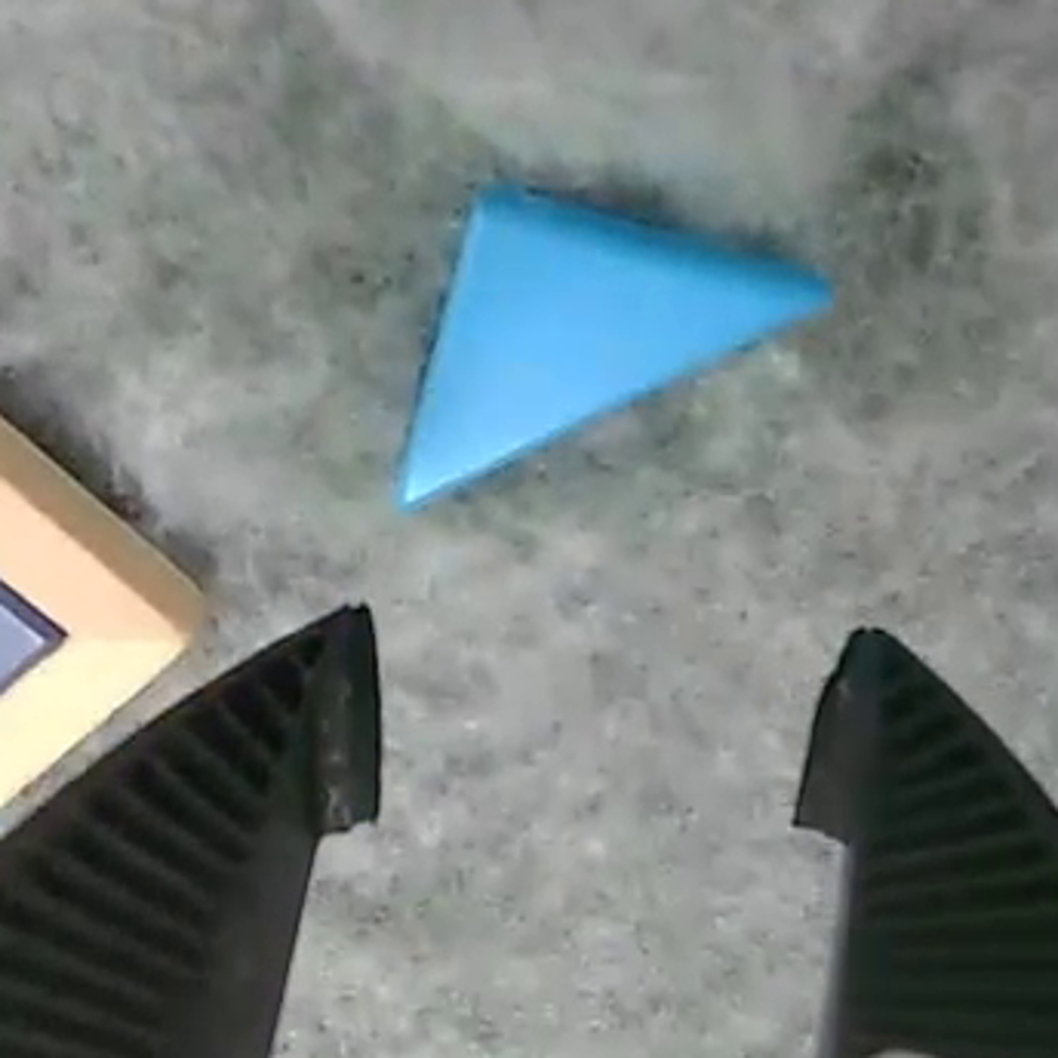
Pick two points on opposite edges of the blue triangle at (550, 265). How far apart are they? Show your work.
Real span: about 2.4 cm
Endpoints: (511, 185), (620, 406)
Span in pixels = sqrt((620 - 511)^2 + (406 - 185)^2) = 246 px
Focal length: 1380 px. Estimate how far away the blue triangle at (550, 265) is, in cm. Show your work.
Depth = focal length * real span / span in pixels = 1380 * 2.4 / 246 = 13.5 cm
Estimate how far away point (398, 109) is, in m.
0.130
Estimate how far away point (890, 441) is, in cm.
14.3
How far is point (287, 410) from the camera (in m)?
0.144
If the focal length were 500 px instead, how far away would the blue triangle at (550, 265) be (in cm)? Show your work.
Depth = focal length * real span / span in pixels = 500 * 2.4 / 246 = 4.9 cm
